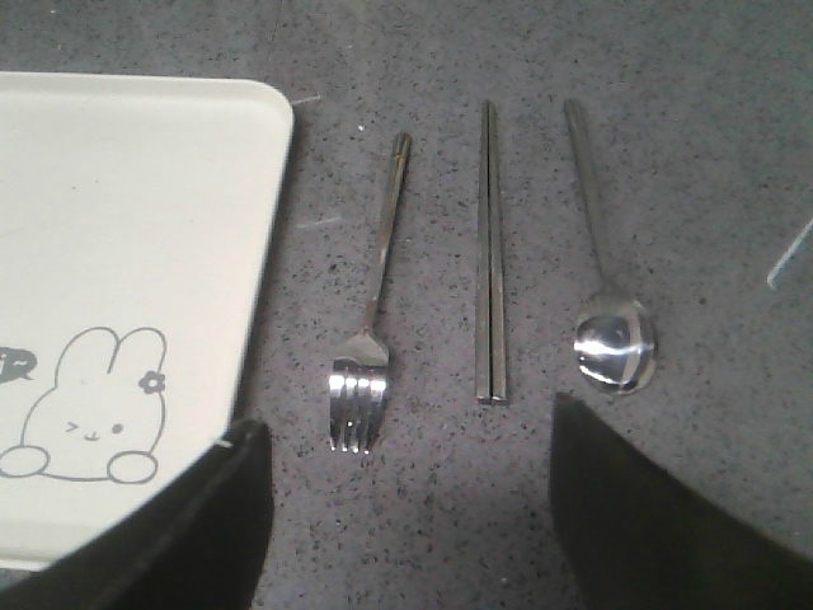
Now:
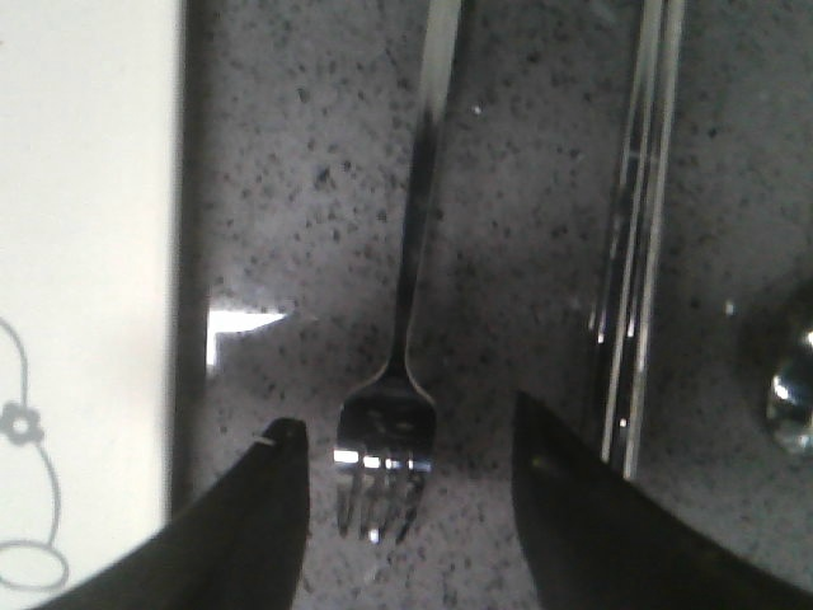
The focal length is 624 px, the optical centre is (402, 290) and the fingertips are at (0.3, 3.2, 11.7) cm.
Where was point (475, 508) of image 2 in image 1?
[416, 430]
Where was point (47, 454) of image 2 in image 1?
[164, 398]
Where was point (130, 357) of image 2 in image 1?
[222, 346]
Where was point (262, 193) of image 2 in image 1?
[302, 275]
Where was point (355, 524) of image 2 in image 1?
[340, 438]
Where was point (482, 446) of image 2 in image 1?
[419, 393]
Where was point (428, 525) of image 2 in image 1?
[386, 441]
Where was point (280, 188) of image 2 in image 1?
[311, 273]
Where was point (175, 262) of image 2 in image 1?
[257, 294]
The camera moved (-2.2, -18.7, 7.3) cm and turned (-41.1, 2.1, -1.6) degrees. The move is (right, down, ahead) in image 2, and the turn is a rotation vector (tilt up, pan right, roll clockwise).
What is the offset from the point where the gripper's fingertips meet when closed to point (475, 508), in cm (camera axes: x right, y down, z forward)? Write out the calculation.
In image 1: (416, 430)
Lens distortion: small
Without the rotation = (416, 430) rotated by (41.1, -2.1, 1.6) degrees = (395, -48)
Parallax in y = -48 - 508 = -556 px
Pixels from centre = -48 - 290 = -338 px
Depth = (focal length * move down - pixels from centre * move ahead) / parallax = (624 * (-18.7) - (-338) * 7.3) / (-556) = (-11668.8 - (-2467.4)) / (-556) = -9201.4 / (-556) = 16.5 cm
Right of the camera = (x - centre x) * depth / focal length = (475 - 402) * 16.5 / 624 = 1.9 cm
Down from the camera = (y - centre y) * depth / focal length = (508 - 290) * 16.5 / 624 = 5.8 cm
From the fingertips = (right, down, depth) - fingertips = (1.9, 5.8, 16.5) - (0.3, 3.2, 11.7) = (1.6, 2.6, 4.8) cm
Between the fingers? no
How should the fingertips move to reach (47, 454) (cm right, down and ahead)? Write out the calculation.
In image 1: (164, 398)
Lens distortion: small
Without the rotation = (164, 398) rotated by (41.1, -2.1, 1.6) degrees = (100, -101)
Parallax in y = -101 - 454 = -555 px
Pixels from centre = -101 - 290 = -391 px
Depth = (focal length * move down - pixels from centre * move ahead) / parallax = (624 * (-18.7) - (-391) * 7.3) / (-555) = (-11668.8 - (-2854.3)) / (-555) = -8814.5 / (-555) = 15.9 cm
Right of the camera ~ -8.9 cm
Down from the camera ~ 4.1 cm
From the fingertips = (right, down, depth) - fingertips = (-8.9, 4.1, 15.9) - (0.3, 3.2, 11.7) = (-9.2, 0.9, 4.2) cm
Between the fingers? no
